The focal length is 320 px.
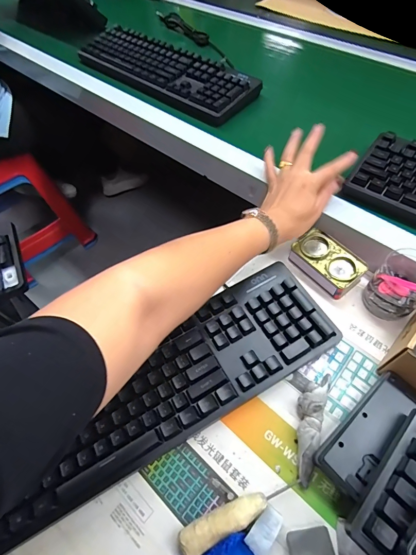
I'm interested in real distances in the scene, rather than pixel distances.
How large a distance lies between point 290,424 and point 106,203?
4.910 ft

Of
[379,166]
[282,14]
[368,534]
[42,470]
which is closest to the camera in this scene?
[42,470]

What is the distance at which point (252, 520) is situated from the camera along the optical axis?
0.311 meters

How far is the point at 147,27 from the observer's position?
105.2cm

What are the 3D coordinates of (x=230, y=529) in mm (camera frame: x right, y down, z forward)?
(21, 238, 304)

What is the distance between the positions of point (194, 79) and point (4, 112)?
0.638m

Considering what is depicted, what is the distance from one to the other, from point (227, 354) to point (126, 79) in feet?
2.146

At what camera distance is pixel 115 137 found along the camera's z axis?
1.397m

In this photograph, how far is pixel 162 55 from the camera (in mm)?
690

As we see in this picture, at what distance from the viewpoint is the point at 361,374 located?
39.9cm

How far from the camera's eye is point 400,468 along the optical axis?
0.931 ft

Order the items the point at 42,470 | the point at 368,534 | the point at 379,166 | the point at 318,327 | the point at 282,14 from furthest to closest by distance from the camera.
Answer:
the point at 282,14 > the point at 379,166 > the point at 318,327 > the point at 368,534 > the point at 42,470

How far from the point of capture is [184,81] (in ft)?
2.086

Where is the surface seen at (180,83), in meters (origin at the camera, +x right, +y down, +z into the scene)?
(-0.054, -0.383, 0.634)

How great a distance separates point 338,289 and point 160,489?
1.070ft

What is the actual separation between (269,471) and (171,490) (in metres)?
0.108

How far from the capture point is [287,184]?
0.436 meters

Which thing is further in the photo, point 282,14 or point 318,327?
point 282,14

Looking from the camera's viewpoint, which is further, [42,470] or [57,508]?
[57,508]

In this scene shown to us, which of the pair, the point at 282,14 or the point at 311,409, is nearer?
the point at 311,409

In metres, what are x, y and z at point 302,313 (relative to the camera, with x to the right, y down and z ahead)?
(0.121, 0.046, 0.411)

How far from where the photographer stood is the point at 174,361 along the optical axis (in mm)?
387

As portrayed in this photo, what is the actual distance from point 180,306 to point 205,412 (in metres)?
0.133
